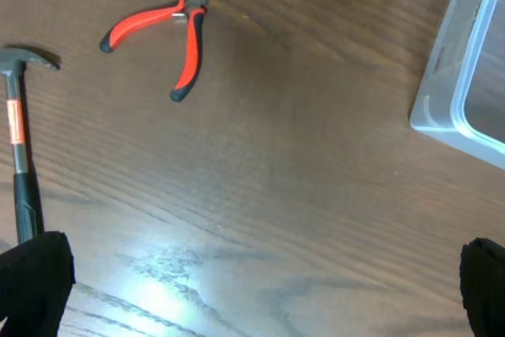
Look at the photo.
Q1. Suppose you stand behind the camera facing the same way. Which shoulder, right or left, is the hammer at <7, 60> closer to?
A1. left

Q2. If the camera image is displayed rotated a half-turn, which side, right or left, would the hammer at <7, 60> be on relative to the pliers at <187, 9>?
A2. right

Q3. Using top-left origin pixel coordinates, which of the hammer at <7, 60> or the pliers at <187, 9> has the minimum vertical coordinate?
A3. the pliers

